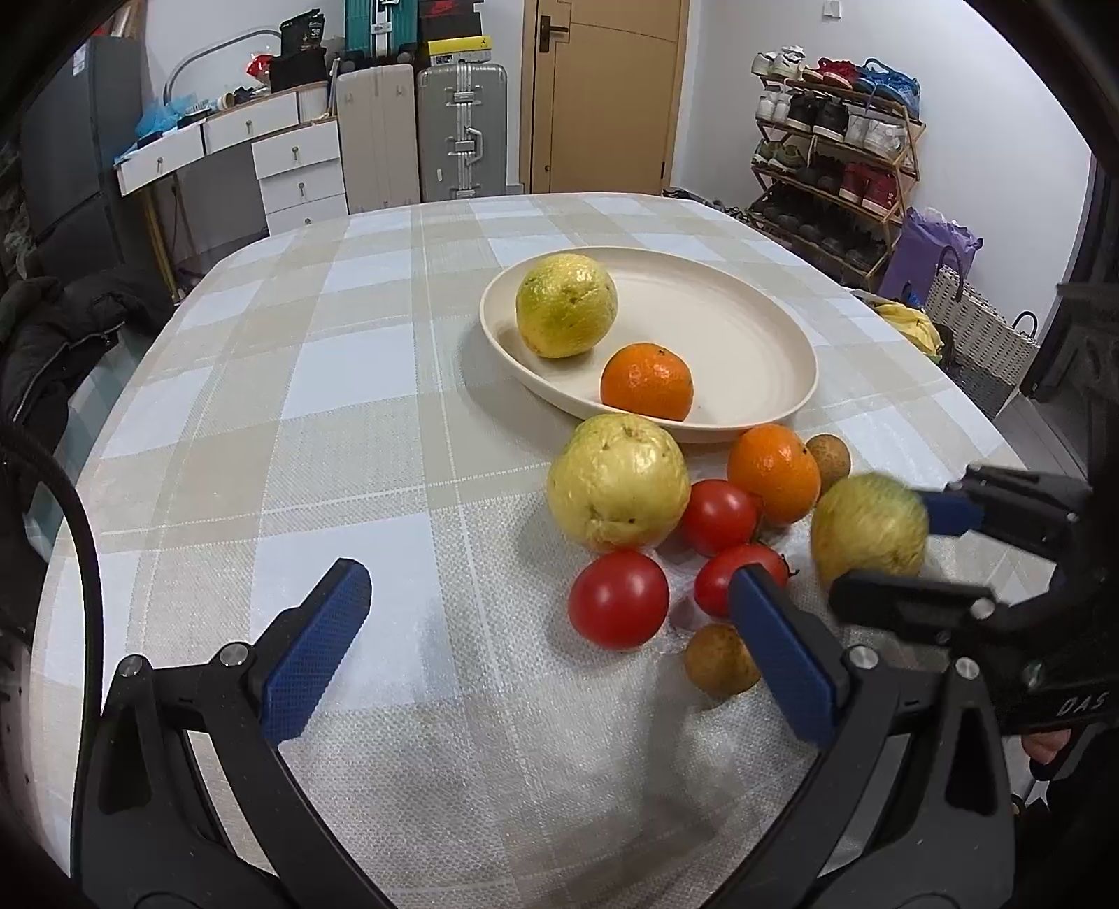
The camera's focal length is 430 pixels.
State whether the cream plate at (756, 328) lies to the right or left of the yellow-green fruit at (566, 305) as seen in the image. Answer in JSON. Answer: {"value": "right"}
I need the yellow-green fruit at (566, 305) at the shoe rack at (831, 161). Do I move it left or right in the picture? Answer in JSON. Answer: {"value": "right"}
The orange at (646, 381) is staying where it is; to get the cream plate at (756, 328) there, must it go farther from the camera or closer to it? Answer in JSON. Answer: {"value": "closer"}
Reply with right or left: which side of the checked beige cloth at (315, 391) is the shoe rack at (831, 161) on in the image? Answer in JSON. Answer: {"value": "right"}
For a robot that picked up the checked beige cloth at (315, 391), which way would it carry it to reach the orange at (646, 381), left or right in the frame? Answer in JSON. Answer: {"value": "right"}
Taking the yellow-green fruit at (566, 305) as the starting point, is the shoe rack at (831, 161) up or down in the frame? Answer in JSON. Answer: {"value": "up"}
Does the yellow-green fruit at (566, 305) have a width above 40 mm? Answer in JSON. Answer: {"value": true}
